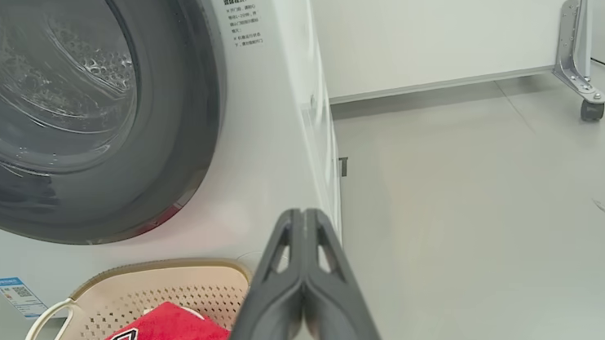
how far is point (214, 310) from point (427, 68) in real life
My estimate is 0.800 m.

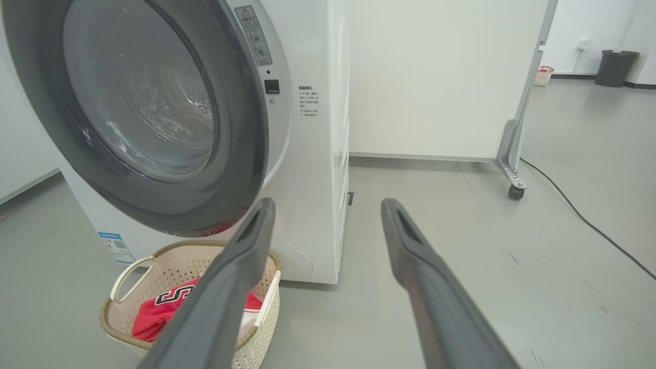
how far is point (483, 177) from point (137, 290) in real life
My estimate is 1.199 m.

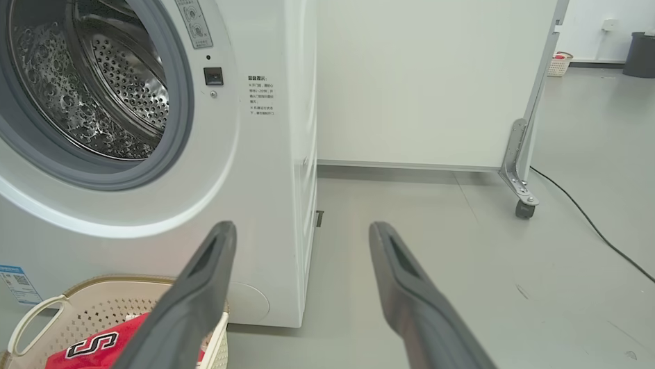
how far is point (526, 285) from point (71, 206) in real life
My estimate is 0.910 m.

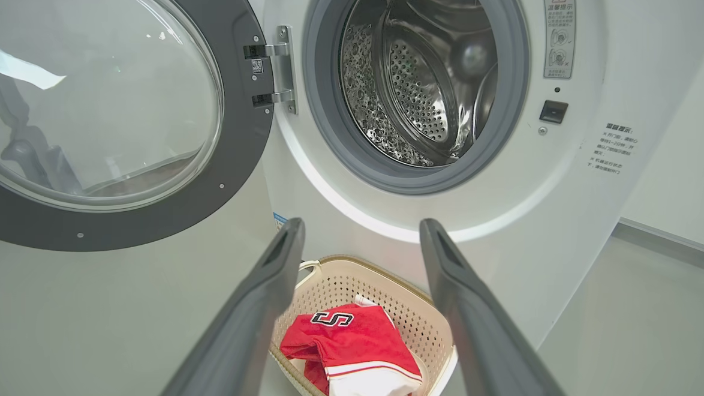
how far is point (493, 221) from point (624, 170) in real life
My estimate is 0.146 m.

